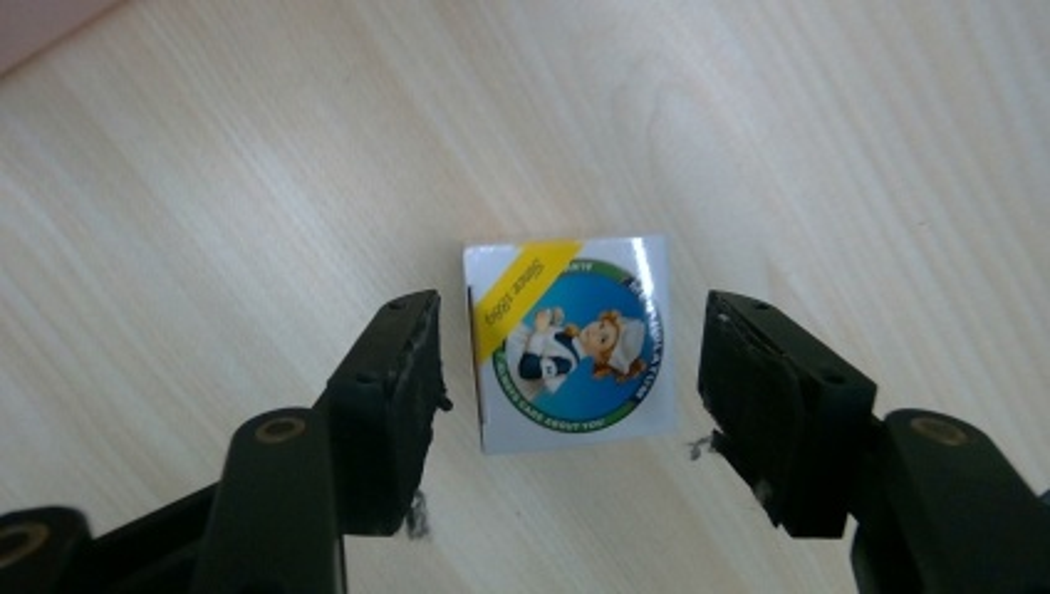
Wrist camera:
Q1. Looking at the small box, how wide is it? Tell me briefly.
A1. Probably around 43 mm.

